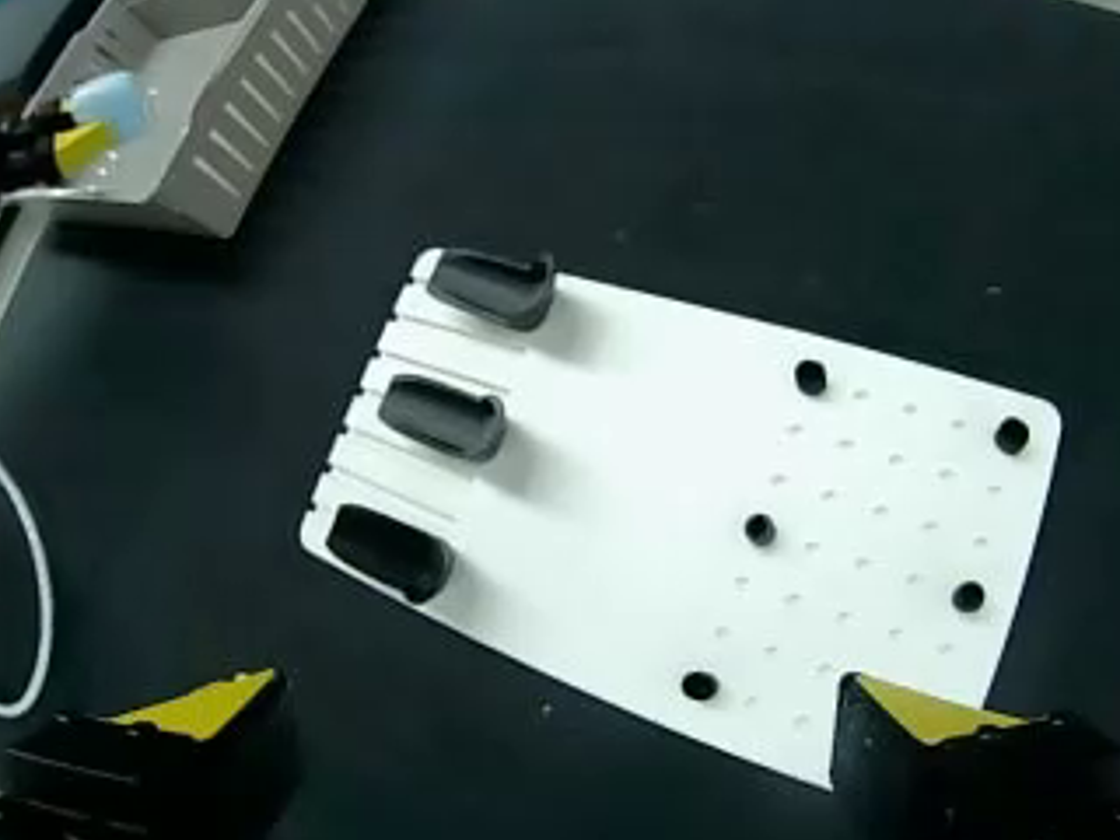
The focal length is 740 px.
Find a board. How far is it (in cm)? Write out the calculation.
Position in the image: (624, 484)
Opposite edges: (620, 707), (731, 316)
Span in the image = √((731 − 620)² + (707 − 316)²) = 406 px
True span ≈ 15.9 cm
Distance = focal length × true span ÷ span in the image = 740 × 15.9 ÷ 406 = 29.0 cm
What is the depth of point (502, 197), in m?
0.366
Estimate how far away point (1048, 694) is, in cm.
21.1
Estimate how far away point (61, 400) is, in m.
0.472
